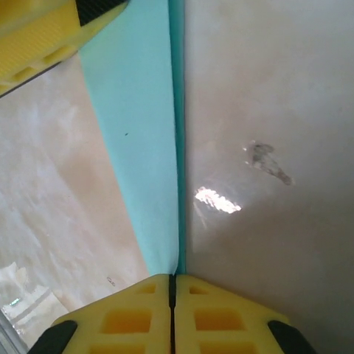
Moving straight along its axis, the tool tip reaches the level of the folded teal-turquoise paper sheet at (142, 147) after 1.8 cm.
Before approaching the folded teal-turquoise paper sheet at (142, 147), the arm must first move 1.0 cm left and 4.2 cm up.
